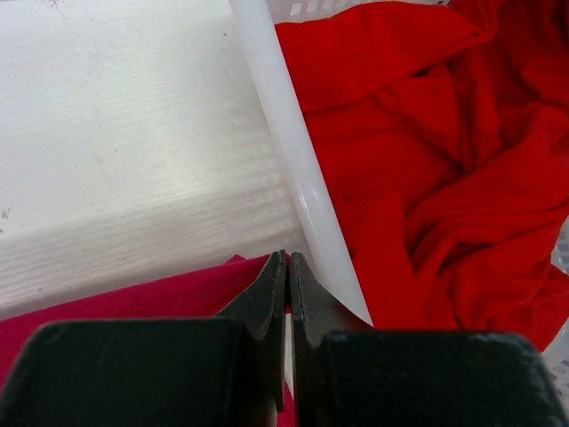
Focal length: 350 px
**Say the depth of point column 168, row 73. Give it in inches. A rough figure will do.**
approx. 8 in

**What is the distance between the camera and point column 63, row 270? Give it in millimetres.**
approx. 191 mm

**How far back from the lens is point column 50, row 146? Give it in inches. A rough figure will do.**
approx. 8 in

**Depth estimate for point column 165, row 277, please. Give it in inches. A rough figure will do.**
approx. 8 in

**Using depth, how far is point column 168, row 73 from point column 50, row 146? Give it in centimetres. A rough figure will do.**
approx. 8 cm

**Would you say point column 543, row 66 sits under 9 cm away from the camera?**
no

